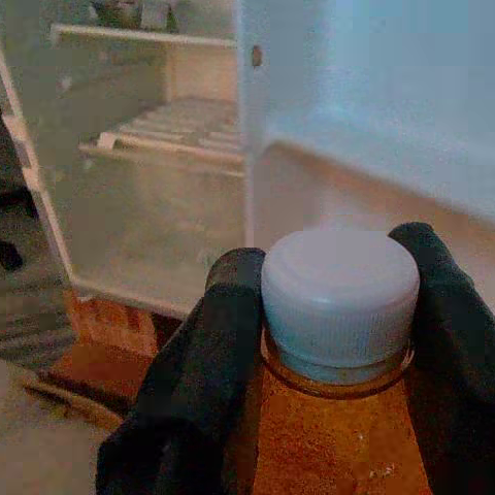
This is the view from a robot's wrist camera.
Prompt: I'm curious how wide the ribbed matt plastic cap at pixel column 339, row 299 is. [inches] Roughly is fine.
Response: The ribbed matt plastic cap at pixel column 339, row 299 measures 1 inch across.

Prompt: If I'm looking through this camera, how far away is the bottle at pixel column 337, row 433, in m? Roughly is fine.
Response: Relative to the camera, the bottle at pixel column 337, row 433 sits at a depth of 0.08 metres.

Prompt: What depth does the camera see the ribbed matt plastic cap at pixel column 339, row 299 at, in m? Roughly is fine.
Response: The z-distance from the camera to the ribbed matt plastic cap at pixel column 339, row 299 is 0.07 metres.

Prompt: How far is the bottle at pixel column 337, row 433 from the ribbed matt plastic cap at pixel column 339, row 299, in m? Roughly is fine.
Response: The bottle at pixel column 337, row 433 and the ribbed matt plastic cap at pixel column 339, row 299 are 0.03 metres apart.

